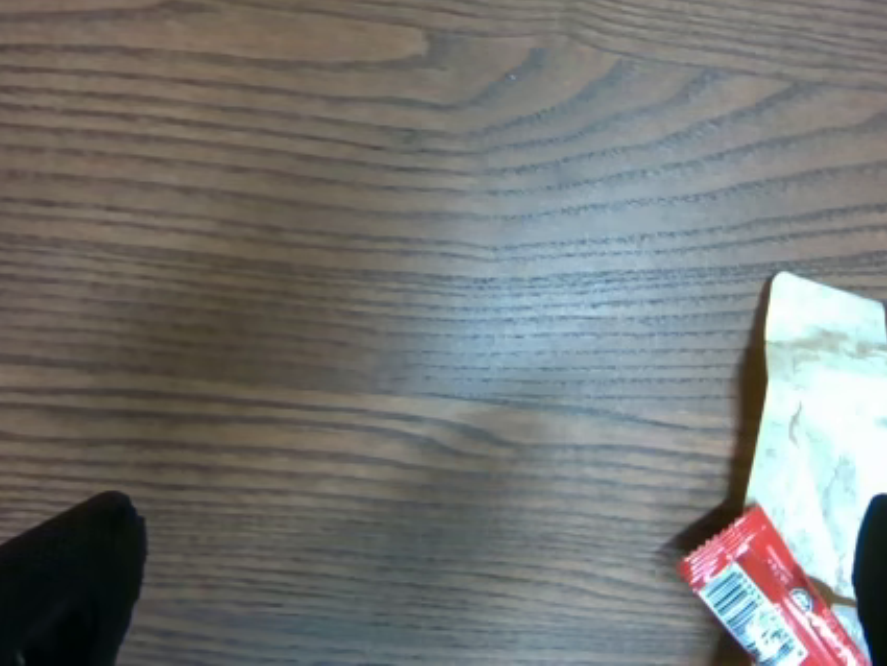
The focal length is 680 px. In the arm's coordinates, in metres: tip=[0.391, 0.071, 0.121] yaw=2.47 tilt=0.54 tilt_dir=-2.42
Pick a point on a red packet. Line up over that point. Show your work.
Red packet: pixel (746, 575)
Spot straight below the gripper: (446, 425)
Gap right in the image: about 0.093 m
Gap up in the image: about -0.045 m
Image right, in the arm's axes = (cos(yaw), sin(yaw)) = (cos(2.47), sin(2.47)) = (-0.783, 0.622)
Image up, in the arm's axes = (-sin(yaw), cos(yaw)) = (-0.622, -0.783)
Move = gap right * image right + gap up * image up = 0.093 * (-0.783, 0.622) + (-0.045) * (-0.622, -0.783) = (-0.045, 0.093) m
Target = tip + move = (0.391, 0.071) + (-0.045, 0.093) = (0.346, 0.164) m
Distance to move = sqrt((-0.045)^2 + 0.093^2) = 0.103 m
Already lined up (within 0.02 m)? 0.103 >= 0.02, so no
